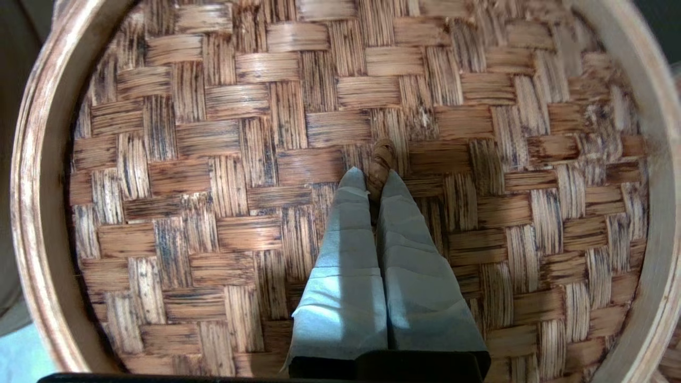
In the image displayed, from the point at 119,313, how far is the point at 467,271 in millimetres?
144

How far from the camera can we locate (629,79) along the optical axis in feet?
0.490

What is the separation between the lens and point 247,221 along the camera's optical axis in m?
0.140

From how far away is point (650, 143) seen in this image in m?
0.149

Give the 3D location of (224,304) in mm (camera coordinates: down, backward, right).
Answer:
(43, -141, -48)

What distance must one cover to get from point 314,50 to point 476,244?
0.104 metres

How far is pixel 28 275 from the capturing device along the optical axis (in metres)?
0.131

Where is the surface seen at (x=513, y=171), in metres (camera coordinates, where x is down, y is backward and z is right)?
(-0.011, -0.145, 0.072)

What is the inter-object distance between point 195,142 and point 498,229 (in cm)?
12.9

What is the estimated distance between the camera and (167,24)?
0.465 ft

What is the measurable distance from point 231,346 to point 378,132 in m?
0.106

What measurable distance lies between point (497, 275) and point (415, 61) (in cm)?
9.5

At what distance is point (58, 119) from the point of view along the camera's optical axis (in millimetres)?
135

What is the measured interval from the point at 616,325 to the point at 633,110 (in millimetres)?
94

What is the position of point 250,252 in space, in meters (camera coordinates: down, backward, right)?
(0.022, -0.140, -0.037)

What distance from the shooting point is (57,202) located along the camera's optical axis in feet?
0.451

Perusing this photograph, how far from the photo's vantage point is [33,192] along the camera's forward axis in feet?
0.431

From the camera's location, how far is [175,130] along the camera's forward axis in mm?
139
